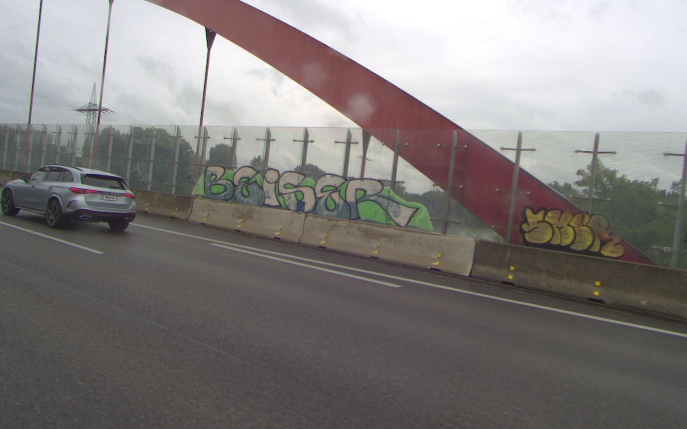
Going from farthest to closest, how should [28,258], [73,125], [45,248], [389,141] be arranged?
1. [73,125]
2. [389,141]
3. [45,248]
4. [28,258]

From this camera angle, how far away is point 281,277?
844cm

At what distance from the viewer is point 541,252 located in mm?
10782

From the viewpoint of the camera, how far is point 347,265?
37.9ft

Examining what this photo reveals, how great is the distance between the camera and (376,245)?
1336cm

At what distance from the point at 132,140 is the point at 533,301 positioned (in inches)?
845

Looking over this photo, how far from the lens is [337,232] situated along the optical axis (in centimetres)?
1424

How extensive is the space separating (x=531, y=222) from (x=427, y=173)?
3827mm

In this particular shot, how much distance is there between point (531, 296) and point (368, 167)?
6890mm

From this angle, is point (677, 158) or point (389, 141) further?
point (389, 141)

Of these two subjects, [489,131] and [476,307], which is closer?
[476,307]

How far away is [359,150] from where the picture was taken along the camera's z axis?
15.2 meters

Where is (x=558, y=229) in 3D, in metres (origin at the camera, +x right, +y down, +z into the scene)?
(5.88, 0.39, 11.53)

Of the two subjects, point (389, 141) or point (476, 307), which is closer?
point (476, 307)

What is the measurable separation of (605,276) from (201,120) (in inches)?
742

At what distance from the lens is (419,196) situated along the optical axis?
13.8m

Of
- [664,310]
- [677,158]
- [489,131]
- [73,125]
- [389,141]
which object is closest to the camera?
[664,310]

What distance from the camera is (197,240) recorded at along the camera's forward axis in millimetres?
12698

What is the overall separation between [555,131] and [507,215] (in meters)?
2.70

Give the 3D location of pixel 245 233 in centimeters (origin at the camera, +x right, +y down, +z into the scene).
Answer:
(-366, 67, 1631)

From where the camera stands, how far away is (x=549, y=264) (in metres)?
10.7

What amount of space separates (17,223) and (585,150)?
15.2 metres

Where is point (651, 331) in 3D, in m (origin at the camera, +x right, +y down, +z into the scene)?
(5.64, 2.06, 7.69)
